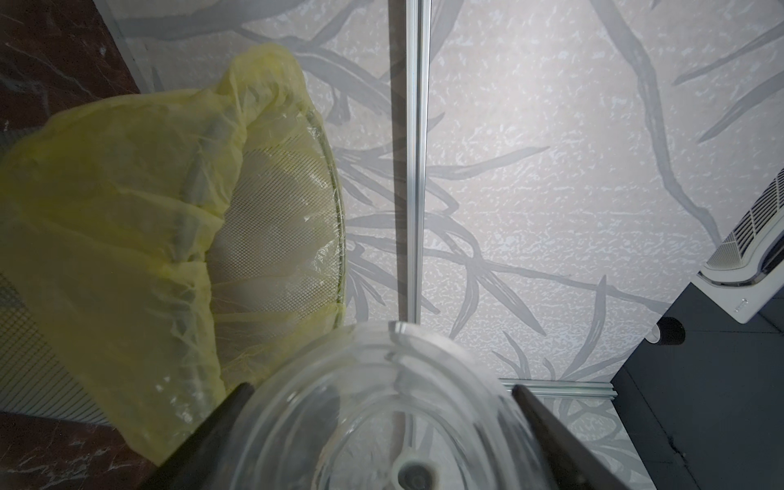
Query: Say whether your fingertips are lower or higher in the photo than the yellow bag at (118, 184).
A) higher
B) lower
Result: B
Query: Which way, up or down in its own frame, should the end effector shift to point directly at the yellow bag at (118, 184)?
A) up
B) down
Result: A
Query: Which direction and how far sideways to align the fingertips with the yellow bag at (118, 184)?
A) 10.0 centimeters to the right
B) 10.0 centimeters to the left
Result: B
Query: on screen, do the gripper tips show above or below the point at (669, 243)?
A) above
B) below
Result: B
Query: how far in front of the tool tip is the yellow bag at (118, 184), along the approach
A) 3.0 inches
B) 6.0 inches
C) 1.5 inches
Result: C
